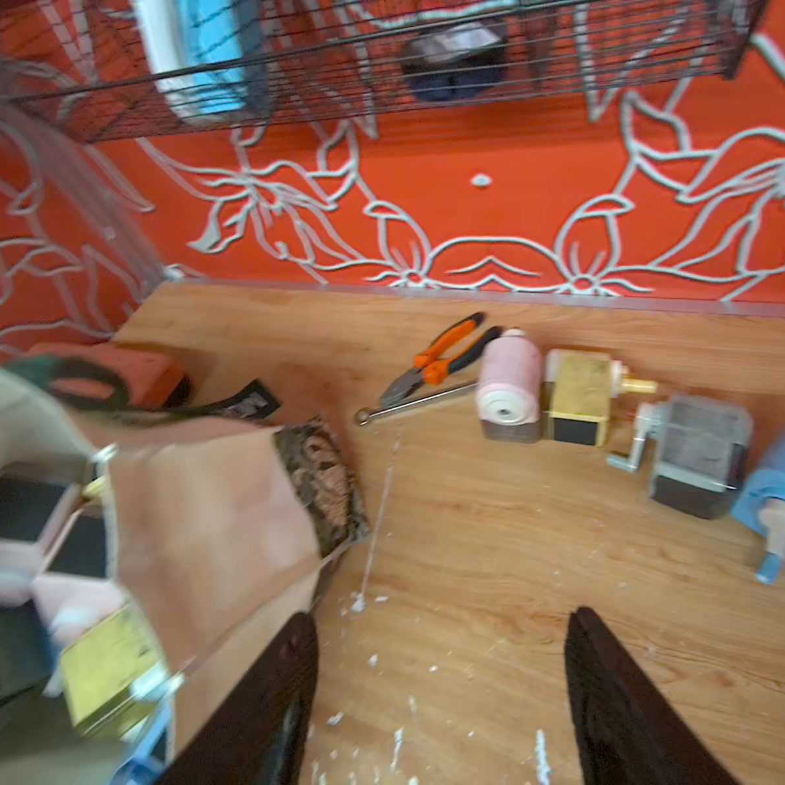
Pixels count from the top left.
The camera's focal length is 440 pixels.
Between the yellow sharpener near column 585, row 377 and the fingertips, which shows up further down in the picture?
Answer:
The fingertips
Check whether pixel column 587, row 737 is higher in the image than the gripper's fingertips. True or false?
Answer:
False
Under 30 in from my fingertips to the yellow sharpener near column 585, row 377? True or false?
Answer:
True
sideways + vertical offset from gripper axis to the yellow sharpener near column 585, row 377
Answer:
Right 5.2 in; down 3.7 in
